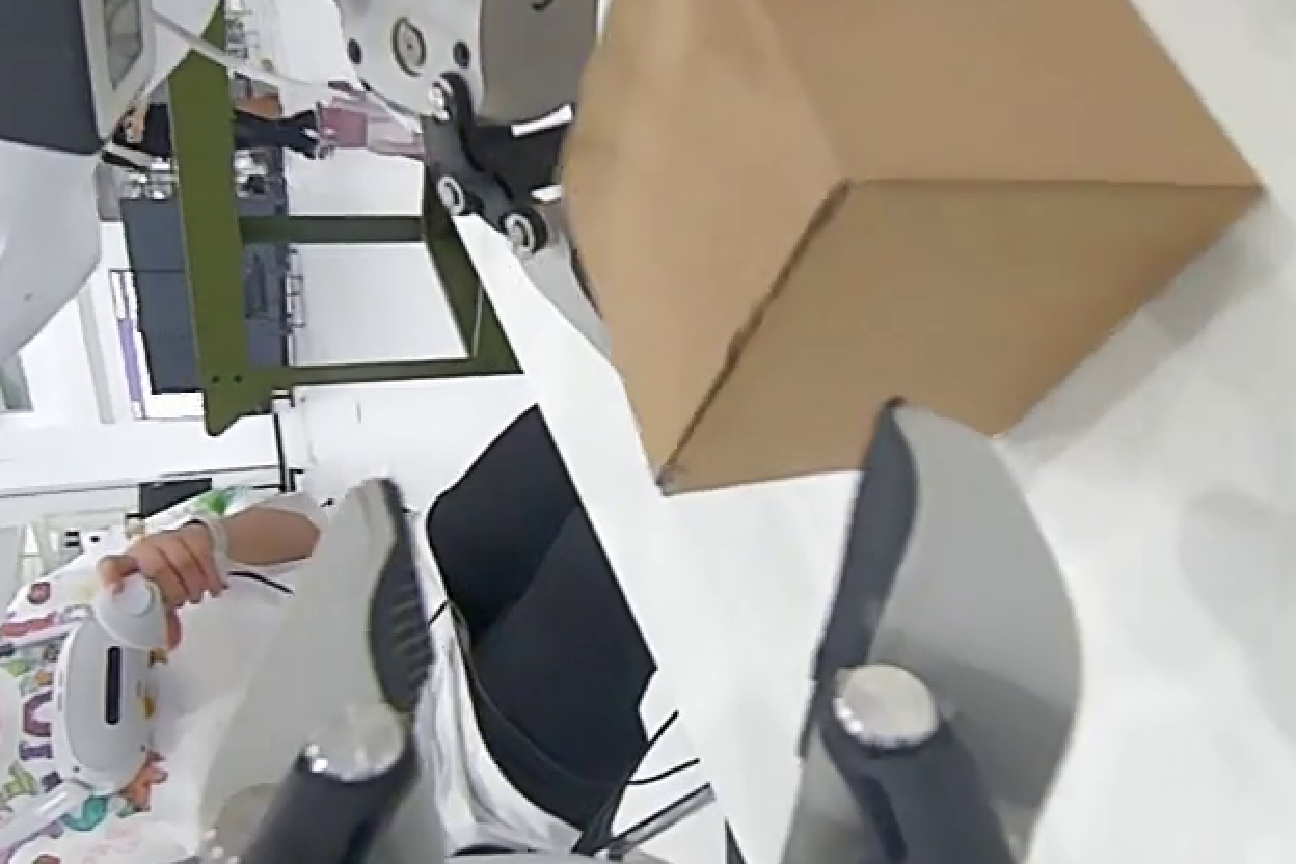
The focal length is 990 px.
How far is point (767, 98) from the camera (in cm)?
13.9
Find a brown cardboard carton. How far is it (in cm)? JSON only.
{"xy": [885, 140], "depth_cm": 13.1}
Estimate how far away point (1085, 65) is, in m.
0.155
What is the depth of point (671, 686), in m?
0.439
